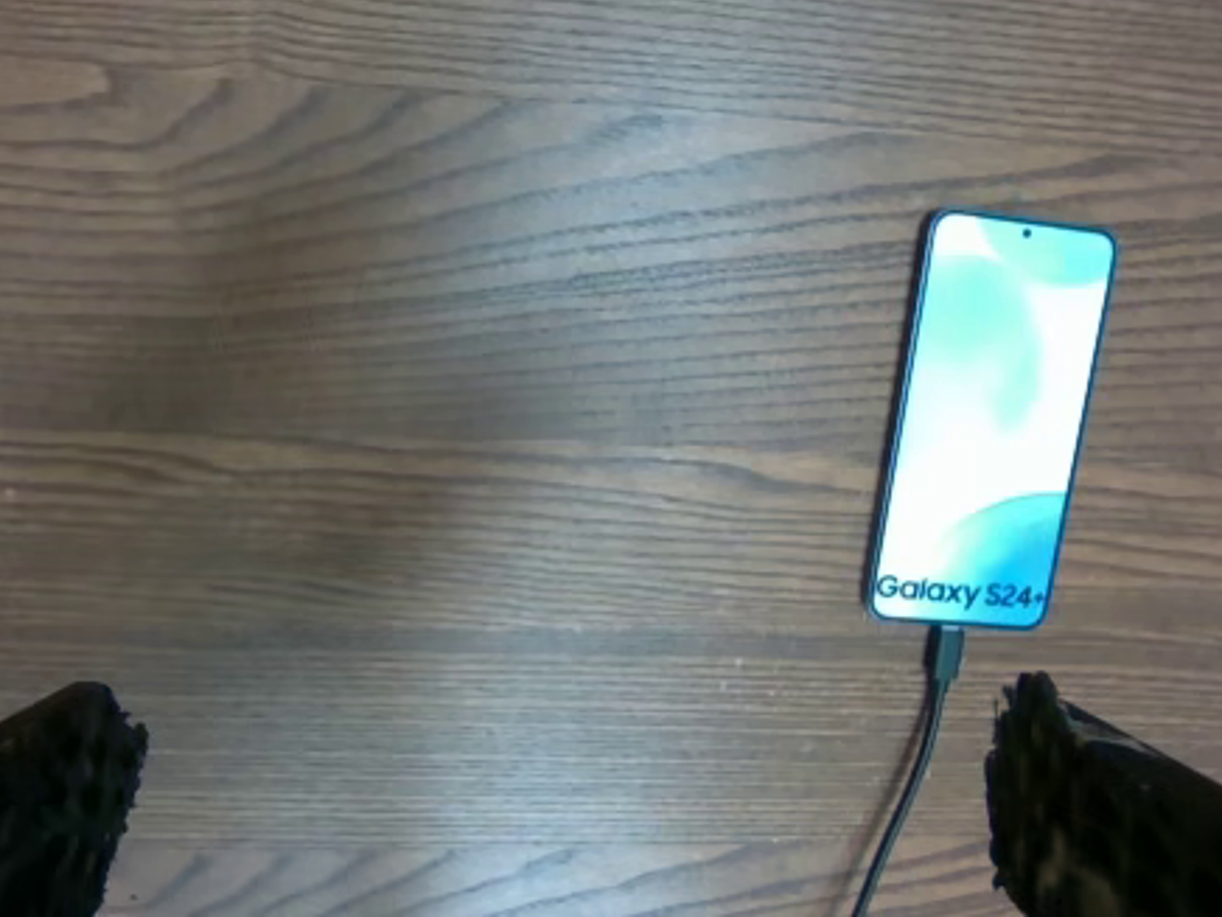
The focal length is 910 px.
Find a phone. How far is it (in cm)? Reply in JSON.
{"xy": [1015, 273], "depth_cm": 33.7}
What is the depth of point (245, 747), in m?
0.340
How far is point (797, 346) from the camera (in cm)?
34.1
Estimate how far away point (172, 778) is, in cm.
33.8
